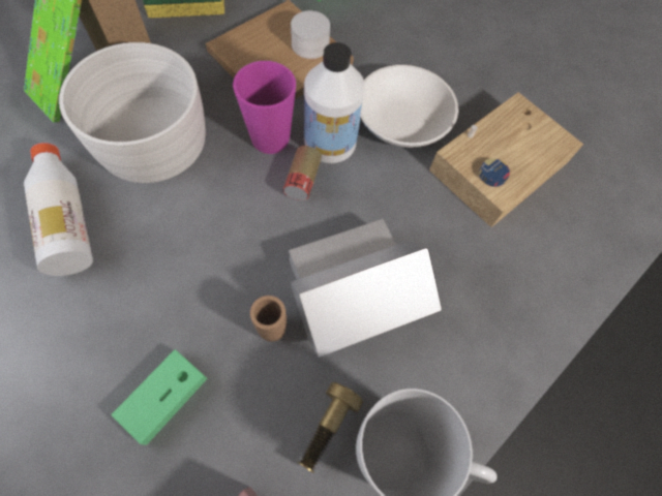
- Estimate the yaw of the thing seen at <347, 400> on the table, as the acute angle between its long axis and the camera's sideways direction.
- 59°.
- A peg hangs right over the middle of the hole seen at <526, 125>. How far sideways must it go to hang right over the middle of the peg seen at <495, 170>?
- 9.5 cm.
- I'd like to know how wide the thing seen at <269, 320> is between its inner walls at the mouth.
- 2.7 cm.
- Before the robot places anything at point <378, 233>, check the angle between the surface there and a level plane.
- 0°.
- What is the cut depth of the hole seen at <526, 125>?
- 0.3 cm.
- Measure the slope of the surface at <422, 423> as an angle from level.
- 84°.
